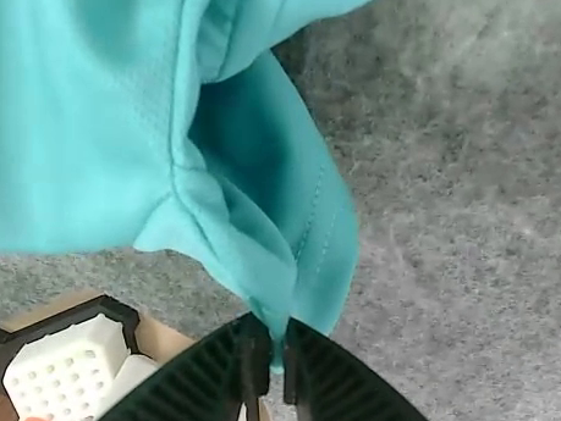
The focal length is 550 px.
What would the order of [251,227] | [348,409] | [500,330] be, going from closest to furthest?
[348,409] < [251,227] < [500,330]

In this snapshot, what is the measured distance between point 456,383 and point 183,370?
5.44 inches

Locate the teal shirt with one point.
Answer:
(94, 95)

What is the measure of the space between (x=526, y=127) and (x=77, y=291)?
0.170 m

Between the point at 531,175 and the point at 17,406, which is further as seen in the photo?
the point at 17,406

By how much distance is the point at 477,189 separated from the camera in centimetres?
16.5

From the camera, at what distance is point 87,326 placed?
0.220 m

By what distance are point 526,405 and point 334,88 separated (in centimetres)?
14.6

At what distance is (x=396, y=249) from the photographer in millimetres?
181

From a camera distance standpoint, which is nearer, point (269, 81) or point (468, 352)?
point (269, 81)

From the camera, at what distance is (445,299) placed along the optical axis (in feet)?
0.620

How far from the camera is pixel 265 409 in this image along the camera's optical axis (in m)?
0.236

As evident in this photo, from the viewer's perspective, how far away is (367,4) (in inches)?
5.63

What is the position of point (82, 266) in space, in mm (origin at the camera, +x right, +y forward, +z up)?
(-74, 211, -21)

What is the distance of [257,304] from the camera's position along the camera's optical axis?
0.128 meters

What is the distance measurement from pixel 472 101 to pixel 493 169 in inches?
0.86

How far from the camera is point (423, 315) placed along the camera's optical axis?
194mm

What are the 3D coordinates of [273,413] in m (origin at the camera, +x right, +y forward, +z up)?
(-0.003, 0.237, -0.088)
